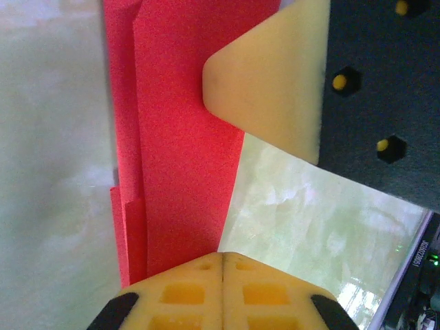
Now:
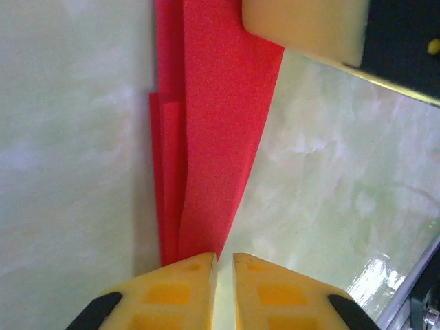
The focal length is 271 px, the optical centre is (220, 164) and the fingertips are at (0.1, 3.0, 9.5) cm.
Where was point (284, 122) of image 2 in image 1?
[254, 179]
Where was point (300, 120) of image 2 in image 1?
[270, 174]
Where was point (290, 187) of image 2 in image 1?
[263, 239]
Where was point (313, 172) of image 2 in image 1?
[285, 221]
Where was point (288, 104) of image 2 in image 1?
[257, 161]
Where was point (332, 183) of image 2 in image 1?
[304, 229]
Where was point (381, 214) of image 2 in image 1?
[351, 249]
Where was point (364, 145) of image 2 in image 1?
[332, 188]
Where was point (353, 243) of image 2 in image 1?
[326, 283]
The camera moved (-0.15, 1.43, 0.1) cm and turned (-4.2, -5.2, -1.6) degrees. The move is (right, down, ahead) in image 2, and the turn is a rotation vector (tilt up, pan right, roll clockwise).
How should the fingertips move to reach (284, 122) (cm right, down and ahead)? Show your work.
In image 1: (254, 179)
Lens distortion: small
Corrected for the turn = (254, 179) rotated by (4.2, 5.2, 1.6) degrees = (279, 160)
Shift in y = 160 - 122 = 38 px
Pixels from centre = 160 - 164 = -4 px
Depth = (focal length * move down - pixels from centre * move ahead) / shift = (271 * 1.43 - (-4) * 0.1) / 38 = (387.53 - (-0.4)) / 38 = 387.93 / 38 = 10.2 cm
Right of the camera = (x - centre x) * depth / focal length = (284 - 220) * 10.2 / 271 = 2.4 cm
Down from the camera = (y - centre y) * depth / focal length = (122 - 164) * 10.2 / 271 = -1.6 cm
Offset = (right, down, depth) - fingertips = (2.4, -1.6, 10.2) - (0.1, 3.0, 9.5) = (2.3, -4.6, 0.7) cm
Between the fingers? no
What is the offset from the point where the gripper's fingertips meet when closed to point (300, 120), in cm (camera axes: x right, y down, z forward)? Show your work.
In image 1: (270, 174)
Lens distortion: small
Corrected for the turn = (270, 174) rotated by (4.2, 5.2, 1.6) degrees = (296, 156)
Shift in y = 156 - 120 = 36 px
Pixels from centre = 156 - 164 = -8 px
Depth = (focal length * move down - pixels from centre * move ahead) / shift = (271 * 1.43 - (-8) * 0.1) / 36 = (387.53 - (-0.8)) / 36 = 388.33 / 36 = 10.8 cm
Right of the camera = (x - centre x) * depth / focal length = (300 - 220) * 10.8 / 271 = 3.2 cm
Down from the camera = (y - centre y) * depth / focal length = (120 - 164) * 10.8 / 271 = -1.8 cm
Offset = (right, down, depth) - fingertips = (3.2, -1.8, 10.8) - (0.1, 3.0, 9.5) = (3.1, -4.8, 1.3) cm
Between the fingers? no
